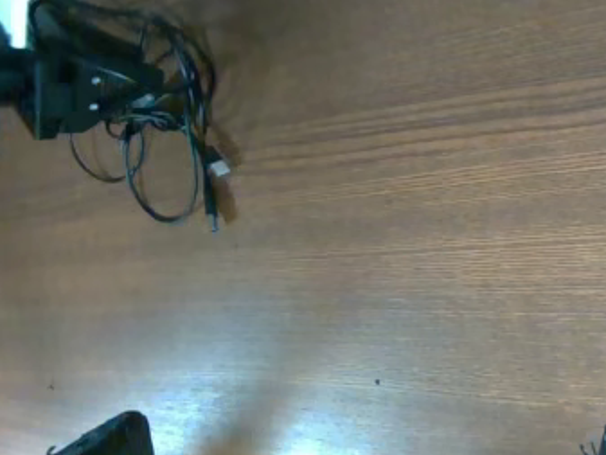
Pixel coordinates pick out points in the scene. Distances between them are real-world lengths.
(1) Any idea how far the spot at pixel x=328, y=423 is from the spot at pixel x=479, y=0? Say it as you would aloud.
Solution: Three hundred thirty-seven millimetres.
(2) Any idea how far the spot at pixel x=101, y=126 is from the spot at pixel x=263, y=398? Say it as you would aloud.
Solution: Three hundred eleven millimetres.
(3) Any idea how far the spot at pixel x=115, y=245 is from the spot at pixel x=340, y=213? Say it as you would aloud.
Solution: Two hundred sixty-seven millimetres.
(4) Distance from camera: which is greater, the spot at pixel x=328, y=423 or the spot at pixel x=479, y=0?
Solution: The spot at pixel x=328, y=423.
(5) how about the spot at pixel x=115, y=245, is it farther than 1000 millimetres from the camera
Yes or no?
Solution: No.
